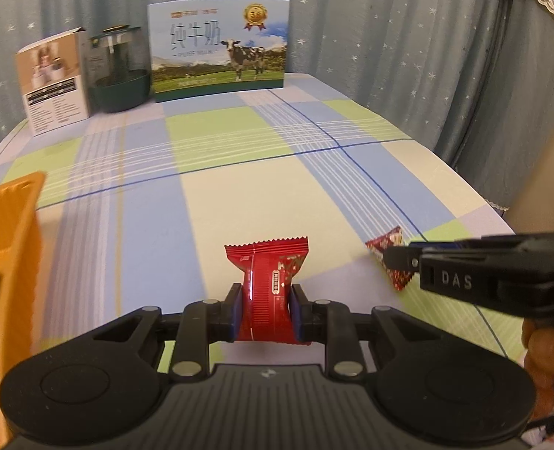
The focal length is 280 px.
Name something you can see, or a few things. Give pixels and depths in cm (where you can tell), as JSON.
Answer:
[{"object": "tabletop", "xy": [238, 196], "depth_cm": 28.1}, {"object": "red snack packet", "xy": [268, 285], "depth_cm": 14.4}, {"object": "clear lid", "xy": [123, 53]}, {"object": "orange bin", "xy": [13, 248]}, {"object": "milk carton", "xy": [218, 44], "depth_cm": 43.4}, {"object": "white product box", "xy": [53, 85], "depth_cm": 33.2}]

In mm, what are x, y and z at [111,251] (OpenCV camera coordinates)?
(-148, 24, 215)

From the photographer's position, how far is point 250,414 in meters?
0.05

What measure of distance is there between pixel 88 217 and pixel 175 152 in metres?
0.14

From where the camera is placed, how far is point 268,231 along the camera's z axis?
25.0cm

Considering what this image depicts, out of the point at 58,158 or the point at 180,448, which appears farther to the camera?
the point at 58,158

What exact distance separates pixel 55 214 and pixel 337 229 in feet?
1.00

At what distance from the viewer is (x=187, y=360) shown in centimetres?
6.3

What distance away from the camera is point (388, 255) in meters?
0.20

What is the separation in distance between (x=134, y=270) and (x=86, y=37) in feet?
1.60

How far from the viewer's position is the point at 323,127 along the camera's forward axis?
0.41 metres

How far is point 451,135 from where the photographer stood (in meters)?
1.12

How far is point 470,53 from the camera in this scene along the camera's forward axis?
82.5 cm

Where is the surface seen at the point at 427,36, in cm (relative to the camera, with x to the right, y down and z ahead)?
(58.7, -72.2, 76.0)

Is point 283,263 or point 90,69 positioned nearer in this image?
point 283,263

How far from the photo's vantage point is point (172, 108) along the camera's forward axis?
438 millimetres

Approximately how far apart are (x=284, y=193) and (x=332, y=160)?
10.1cm
